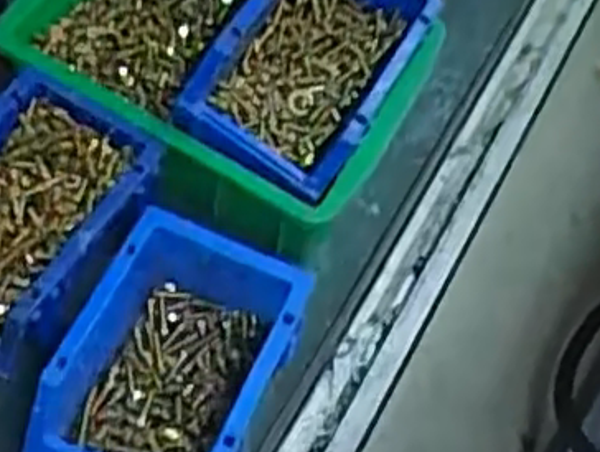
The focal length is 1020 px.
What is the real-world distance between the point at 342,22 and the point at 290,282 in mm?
208

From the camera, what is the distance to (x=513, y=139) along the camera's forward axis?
0.793 metres

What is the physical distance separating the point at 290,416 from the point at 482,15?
0.368 metres

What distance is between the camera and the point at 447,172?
2.434 feet

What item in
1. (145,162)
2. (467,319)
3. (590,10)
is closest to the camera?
(145,162)

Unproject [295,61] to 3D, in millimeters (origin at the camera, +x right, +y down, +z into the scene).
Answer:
(-3, -110, 681)

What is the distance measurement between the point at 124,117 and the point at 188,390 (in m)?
0.170

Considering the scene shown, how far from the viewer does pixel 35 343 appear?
572 mm

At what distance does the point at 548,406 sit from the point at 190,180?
266 mm

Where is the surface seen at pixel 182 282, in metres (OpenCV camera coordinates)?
(-0.072, 0.035, 0.623)

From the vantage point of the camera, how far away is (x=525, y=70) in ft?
2.676

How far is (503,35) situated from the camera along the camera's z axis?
0.815 meters

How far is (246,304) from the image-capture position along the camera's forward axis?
0.630 m

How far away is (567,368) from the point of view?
0.659 m

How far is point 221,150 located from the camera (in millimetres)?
616

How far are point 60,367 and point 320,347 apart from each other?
18.4 cm

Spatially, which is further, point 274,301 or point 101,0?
point 101,0

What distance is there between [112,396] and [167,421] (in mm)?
38

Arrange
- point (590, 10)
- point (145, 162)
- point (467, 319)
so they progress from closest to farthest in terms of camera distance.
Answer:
point (145, 162)
point (467, 319)
point (590, 10)

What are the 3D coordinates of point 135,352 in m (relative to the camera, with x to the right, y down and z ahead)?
(-0.099, 0.076, 0.618)

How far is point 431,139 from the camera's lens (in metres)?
0.743

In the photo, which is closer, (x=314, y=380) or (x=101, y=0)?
(x=314, y=380)
